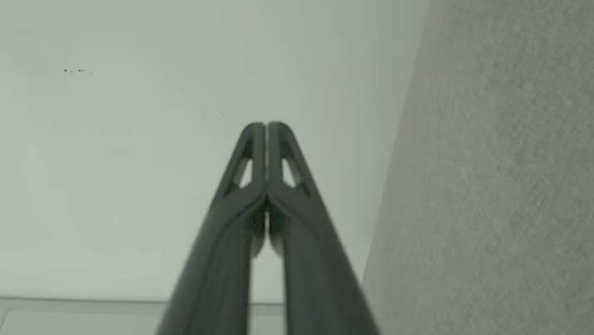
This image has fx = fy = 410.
Is the point at (567, 214) less than 0.1 m out from the lens? Return a boolean.
=> false
Is the point at (328, 91) less than 0.41 m out from the lens? Return a boolean.
=> false
Is the point at (6, 129) less than 1 m out from the lens? Return a boolean.
=> true
Is the point at (147, 46) less than 1.5 m out from the lens? Return a boolean.
=> true
Is the point at (472, 71) less than 0.61 m out from the lens? Return a boolean.
=> true
Is the point at (567, 66) less than 0.35 m out from the lens? Return a boolean.
=> true
